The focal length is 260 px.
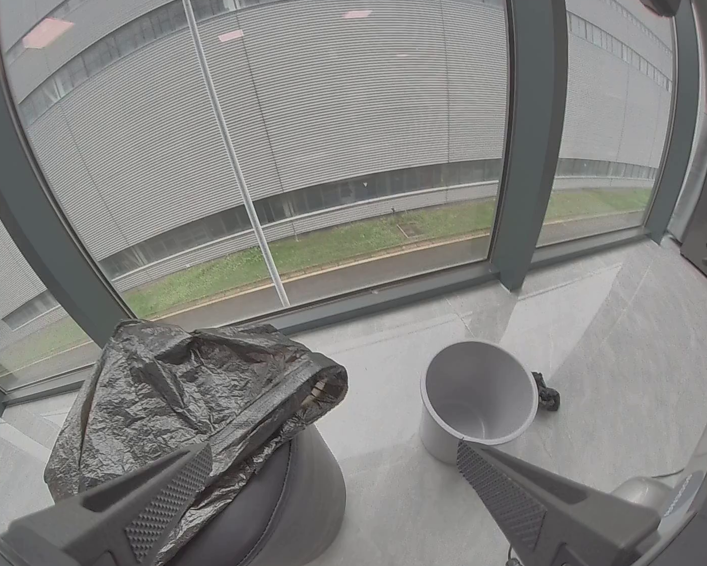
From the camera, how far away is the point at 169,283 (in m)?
0.73

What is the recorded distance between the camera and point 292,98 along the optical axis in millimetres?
557

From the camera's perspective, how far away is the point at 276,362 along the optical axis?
24.7 centimetres

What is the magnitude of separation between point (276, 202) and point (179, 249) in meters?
0.33

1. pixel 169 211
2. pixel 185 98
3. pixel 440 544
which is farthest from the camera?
pixel 169 211

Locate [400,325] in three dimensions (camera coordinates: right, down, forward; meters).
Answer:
(0.161, 0.144, 0.886)

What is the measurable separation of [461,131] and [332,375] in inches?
31.30

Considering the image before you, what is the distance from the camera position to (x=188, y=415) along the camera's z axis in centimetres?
21.4

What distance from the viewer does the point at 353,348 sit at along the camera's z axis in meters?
0.83

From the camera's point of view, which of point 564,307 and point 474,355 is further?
point 564,307

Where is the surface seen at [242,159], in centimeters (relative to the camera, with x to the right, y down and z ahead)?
(-27.5, -32.2, 60.6)

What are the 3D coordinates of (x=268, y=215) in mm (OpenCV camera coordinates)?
(-238, -194, 711)

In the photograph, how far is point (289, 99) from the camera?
557 millimetres

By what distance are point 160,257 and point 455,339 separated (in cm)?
96.9

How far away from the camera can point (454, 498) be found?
45.3cm

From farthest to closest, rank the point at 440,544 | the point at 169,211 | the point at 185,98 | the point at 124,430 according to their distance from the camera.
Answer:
the point at 169,211 → the point at 185,98 → the point at 440,544 → the point at 124,430

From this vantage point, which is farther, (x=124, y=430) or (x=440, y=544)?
(x=440, y=544)

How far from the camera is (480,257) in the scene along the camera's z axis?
1029 mm

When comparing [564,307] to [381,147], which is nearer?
[381,147]

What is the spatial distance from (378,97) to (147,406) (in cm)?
78.3

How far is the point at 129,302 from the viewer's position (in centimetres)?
71.5

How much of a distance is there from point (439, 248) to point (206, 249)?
0.79 metres

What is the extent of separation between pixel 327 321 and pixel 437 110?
2.451 feet
